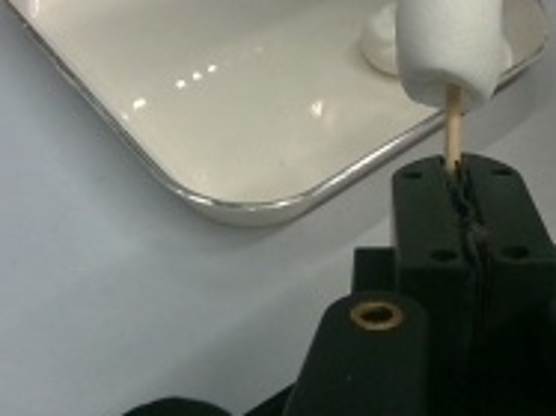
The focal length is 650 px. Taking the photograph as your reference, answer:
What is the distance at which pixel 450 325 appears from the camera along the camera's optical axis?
7.6 centimetres

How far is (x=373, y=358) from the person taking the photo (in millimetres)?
65

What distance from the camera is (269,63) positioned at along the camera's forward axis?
0.731 feet

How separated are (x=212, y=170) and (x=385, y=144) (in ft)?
0.168

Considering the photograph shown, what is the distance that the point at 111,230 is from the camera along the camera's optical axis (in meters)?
0.185

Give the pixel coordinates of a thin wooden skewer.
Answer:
(453,138)

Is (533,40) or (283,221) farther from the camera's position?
(533,40)

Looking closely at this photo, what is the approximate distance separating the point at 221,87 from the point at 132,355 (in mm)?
92

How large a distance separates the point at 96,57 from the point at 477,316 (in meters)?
0.179

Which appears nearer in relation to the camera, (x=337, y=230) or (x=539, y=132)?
(x=337, y=230)

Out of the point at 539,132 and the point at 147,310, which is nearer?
the point at 147,310

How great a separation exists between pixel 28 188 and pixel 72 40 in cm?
6.1

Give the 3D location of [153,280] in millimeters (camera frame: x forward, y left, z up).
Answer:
(176, 31, -19)

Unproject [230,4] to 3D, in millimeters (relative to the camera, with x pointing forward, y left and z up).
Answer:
(241, 17, 75)

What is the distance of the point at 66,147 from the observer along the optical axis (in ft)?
0.663

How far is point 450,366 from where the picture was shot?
76mm

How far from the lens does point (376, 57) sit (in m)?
0.220

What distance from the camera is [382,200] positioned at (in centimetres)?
19.1
